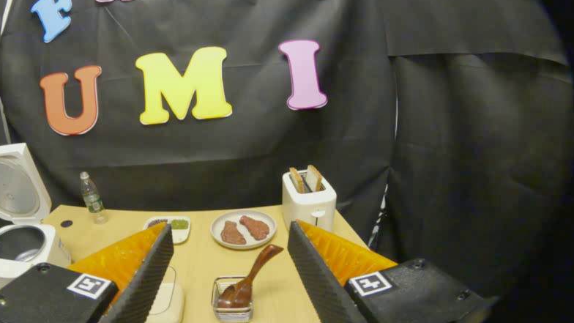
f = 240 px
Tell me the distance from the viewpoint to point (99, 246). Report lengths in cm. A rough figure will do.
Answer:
That's 52 cm.
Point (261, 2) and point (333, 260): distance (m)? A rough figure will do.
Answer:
About 1.05 m.
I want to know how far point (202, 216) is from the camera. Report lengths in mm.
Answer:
The camera is 778 mm from point (202, 216).
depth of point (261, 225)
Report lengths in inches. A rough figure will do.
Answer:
Approximately 28 in.
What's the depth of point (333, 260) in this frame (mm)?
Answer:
I'd estimate 108 mm.
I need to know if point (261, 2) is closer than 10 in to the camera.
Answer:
No
